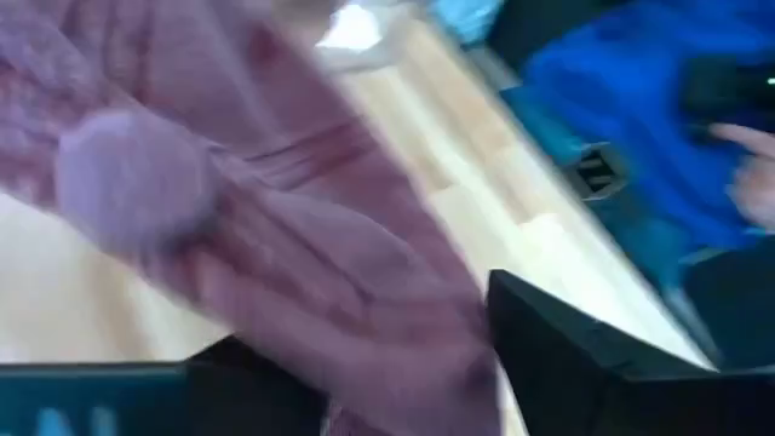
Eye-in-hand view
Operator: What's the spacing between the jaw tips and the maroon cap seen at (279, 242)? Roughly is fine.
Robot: approx 0.04 m
